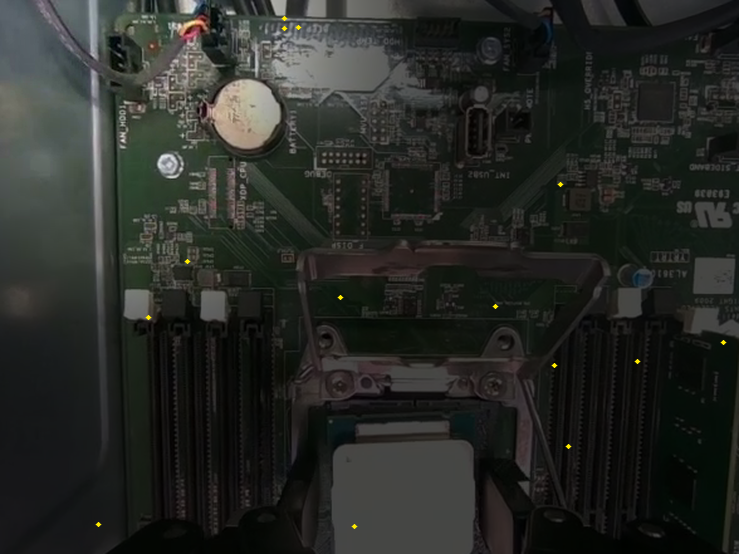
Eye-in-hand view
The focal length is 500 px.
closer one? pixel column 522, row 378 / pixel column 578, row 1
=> Pixel column 578, row 1 is nearer.
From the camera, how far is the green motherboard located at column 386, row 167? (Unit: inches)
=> Estimated at 6.0 inches.
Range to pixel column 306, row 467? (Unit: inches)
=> 5.5 inches or so.
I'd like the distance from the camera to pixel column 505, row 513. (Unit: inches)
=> Estimated at 4.6 inches.
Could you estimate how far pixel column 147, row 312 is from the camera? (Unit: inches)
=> It's roughly 5.4 inches from the lens.
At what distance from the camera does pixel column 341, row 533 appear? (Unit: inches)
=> Pixel column 341, row 533 sits about 5.7 inches away.
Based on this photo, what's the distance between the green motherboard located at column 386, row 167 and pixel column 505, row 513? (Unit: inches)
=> About 3.9 inches, straight-line.
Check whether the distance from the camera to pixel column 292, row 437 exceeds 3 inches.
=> yes
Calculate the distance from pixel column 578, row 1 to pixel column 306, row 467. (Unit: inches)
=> My estimate is 5.5 inches.
